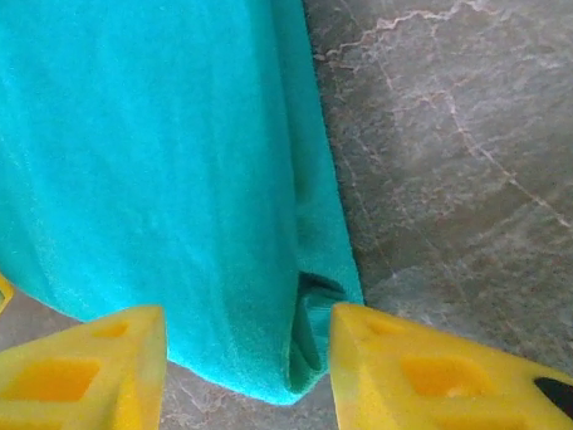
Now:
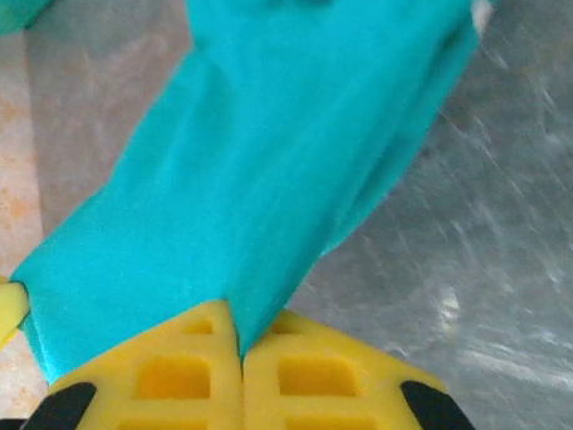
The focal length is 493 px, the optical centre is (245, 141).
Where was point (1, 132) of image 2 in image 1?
out of view
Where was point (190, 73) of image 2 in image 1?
hidden
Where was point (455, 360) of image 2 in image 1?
out of view
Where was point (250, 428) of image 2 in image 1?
on the gripper
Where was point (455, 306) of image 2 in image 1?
out of view
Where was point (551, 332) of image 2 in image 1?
out of view
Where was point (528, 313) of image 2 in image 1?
out of view
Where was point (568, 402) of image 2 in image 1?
out of view
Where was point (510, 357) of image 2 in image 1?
out of view
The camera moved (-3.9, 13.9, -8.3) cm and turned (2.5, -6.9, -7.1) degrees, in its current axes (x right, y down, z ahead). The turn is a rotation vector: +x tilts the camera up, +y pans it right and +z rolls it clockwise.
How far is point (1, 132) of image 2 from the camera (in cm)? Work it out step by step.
In image 1: out of view, so can't triangulate
Estimated depth ≈ 71.3 cm
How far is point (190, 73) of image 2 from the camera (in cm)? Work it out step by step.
In image 1: hidden, so can't triangulate
Estimated depth ≈ 28.6 cm
